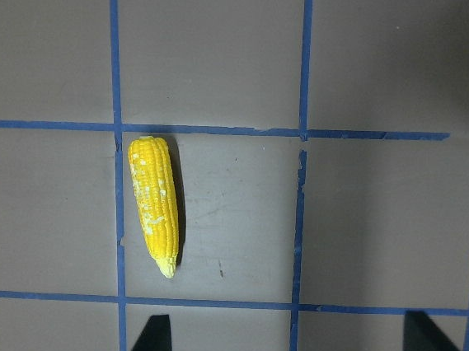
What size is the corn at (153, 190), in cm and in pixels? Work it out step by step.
True span ≈ 18.1 cm
Edge pixels: (145, 137), (168, 278)
Span in the image = √((168 - 145)² + (278 - 137)²) = 143 px
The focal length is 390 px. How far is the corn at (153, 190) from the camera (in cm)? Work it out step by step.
Depth = focal length × true span / span in the image = 390 × 18.1 / 143 = 49.4 cm
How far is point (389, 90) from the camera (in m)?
0.470
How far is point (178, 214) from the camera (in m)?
0.506
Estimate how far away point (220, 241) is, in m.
0.511
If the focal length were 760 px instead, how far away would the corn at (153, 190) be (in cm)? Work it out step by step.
Depth = focal length × true span / span in the image = 760 × 18.1 / 143 = 96.2 cm
